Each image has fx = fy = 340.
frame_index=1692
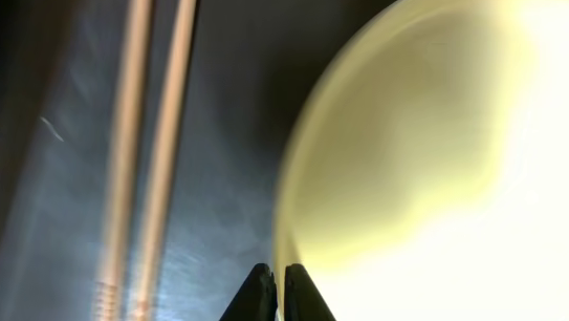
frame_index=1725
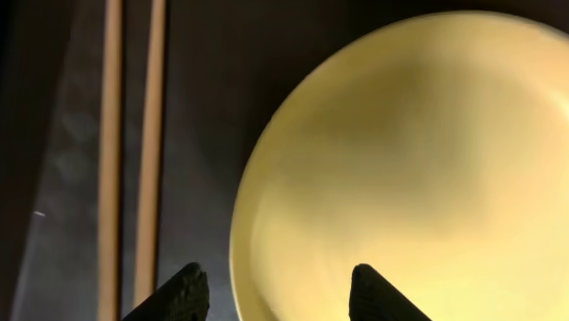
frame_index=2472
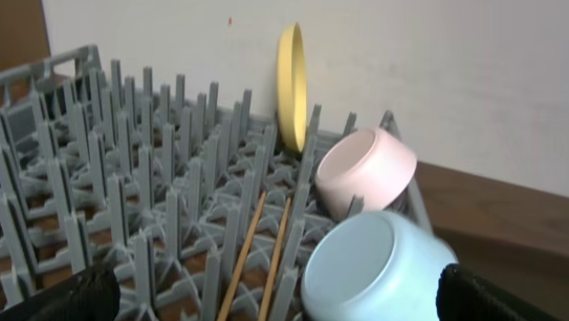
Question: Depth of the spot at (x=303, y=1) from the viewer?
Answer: 20.9 inches

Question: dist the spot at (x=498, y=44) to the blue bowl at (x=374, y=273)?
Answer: 18.3 inches

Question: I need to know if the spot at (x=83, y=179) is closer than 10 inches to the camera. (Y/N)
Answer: N

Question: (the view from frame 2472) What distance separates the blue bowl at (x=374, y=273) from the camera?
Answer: 8.8 inches

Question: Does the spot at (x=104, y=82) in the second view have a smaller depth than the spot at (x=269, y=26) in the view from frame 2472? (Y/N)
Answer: Y

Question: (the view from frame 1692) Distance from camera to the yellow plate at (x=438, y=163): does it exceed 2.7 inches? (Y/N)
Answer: Y

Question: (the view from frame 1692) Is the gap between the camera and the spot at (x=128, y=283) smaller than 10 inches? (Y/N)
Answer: Y

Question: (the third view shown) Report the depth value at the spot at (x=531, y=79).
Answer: 20.9 inches

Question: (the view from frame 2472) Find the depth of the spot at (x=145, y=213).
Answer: 14.2 inches

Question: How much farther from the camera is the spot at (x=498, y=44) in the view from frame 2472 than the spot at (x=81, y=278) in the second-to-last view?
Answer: 14.7 inches

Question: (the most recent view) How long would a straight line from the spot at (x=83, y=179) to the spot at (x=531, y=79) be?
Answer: 25.5 inches

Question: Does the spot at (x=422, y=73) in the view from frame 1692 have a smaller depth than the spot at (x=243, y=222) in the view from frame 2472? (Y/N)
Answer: Y

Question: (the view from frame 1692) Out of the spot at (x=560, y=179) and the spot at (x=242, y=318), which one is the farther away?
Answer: the spot at (x=560, y=179)

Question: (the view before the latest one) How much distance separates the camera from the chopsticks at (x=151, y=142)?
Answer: 5.6 inches

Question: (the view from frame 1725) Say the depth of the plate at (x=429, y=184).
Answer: 6.1 inches

